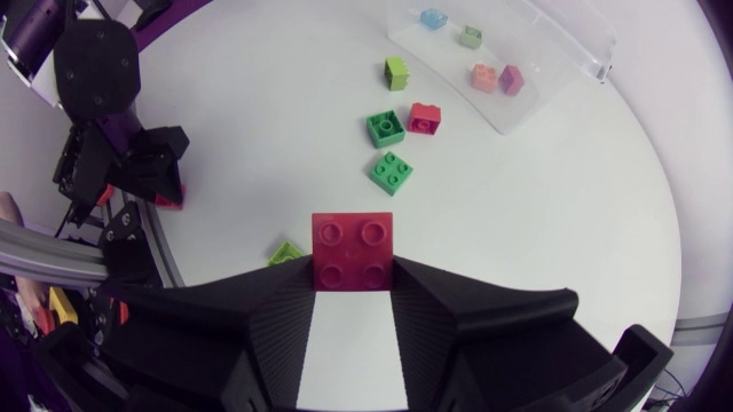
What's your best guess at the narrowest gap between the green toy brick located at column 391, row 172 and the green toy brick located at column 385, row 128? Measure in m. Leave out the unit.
0.014
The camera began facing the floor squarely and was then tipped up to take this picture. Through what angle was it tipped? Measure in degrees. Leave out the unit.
15
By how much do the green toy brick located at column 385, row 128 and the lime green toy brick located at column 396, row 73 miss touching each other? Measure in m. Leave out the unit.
0.044
